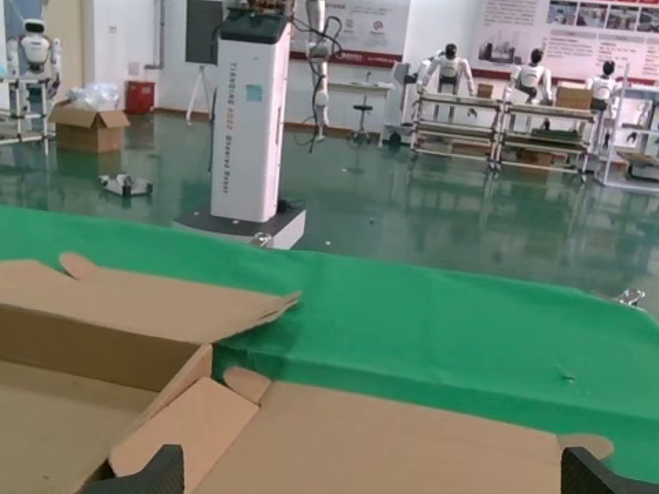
Q1. Locate any lid and estimate the distance from the camera (centimeters). If it isn't there, say "missing".
A1. (412, 467), 39 centimeters

